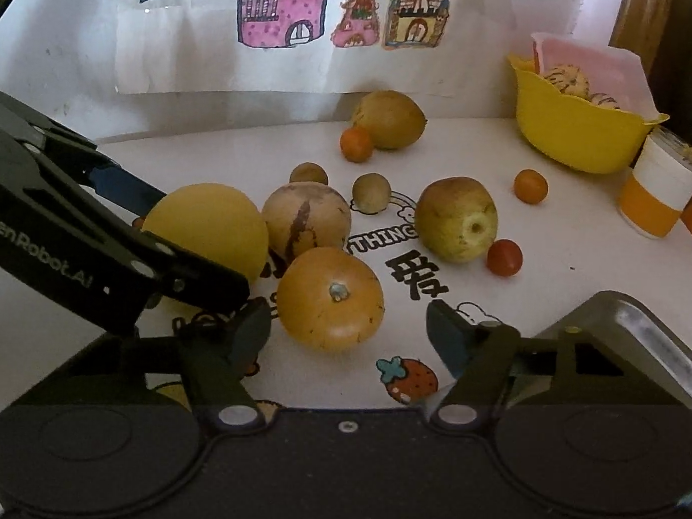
open gripper how much for the green-brown pear-like fruit at x=456, y=219? A rough figure will do. Don't use digits.
=> Five centimetres.
Tell me how far into the scene the yellow bowl at x=580, y=132 sits, measured from the camera. A rough figure will do. Don't use digits.
=> Thirty-three centimetres.
Does the orange-and-white cup at x=655, y=192 or the green-brown pear-like fruit at x=456, y=219 sit farther from the camera?
=> The orange-and-white cup.
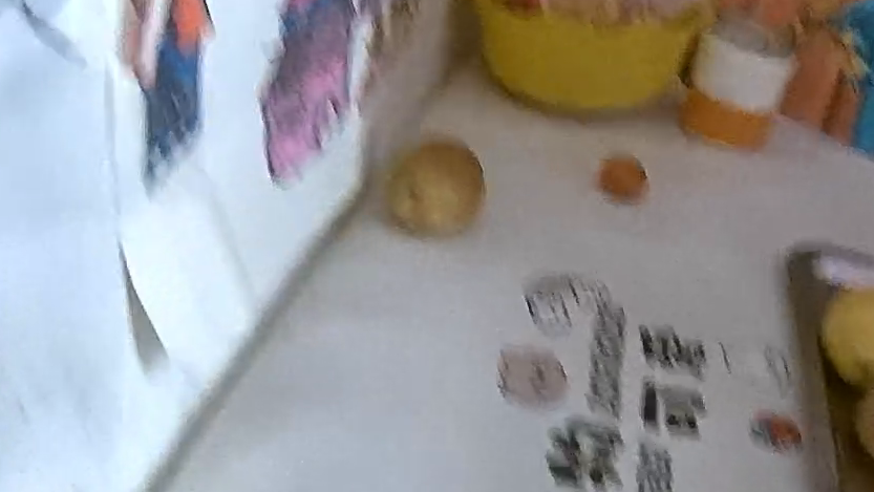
open gripper how much for the tan round fruit at x=438, y=185? A rough figure will do. Don't use digits.
=> Six centimetres.
Tell me how far into the scene the yellow bowl at x=588, y=46 sits, measured from the camera. A rough figure will do. Don't use digits.
=> Fifty-four centimetres.
Does the white table at x=357, y=468 or the white-and-orange container at x=740, y=78 sit farther from the camera?
=> The white-and-orange container.
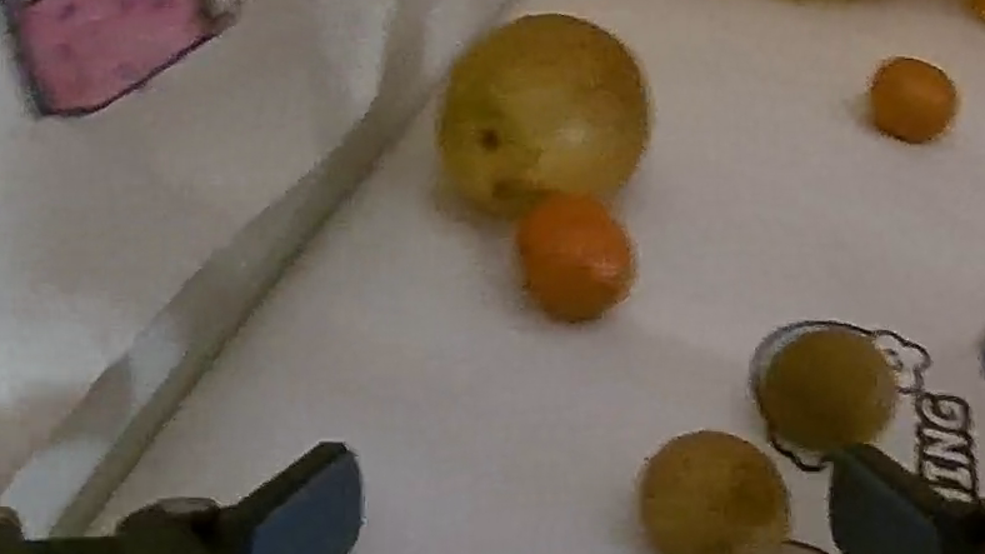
open gripper how much for the small orange at x=574, y=255? A rough figure will do. Don't use digits.
=> Three centimetres.
Tell me how far into the scene the small orange at x=574, y=255 sits, measured from the camera. A rough figure will do. Don't use digits.
=> Twenty-one centimetres.
Does the big yellow-green fruit at x=543, y=115 or the white table at x=465, y=430 sit farther from the camera?
=> The big yellow-green fruit.
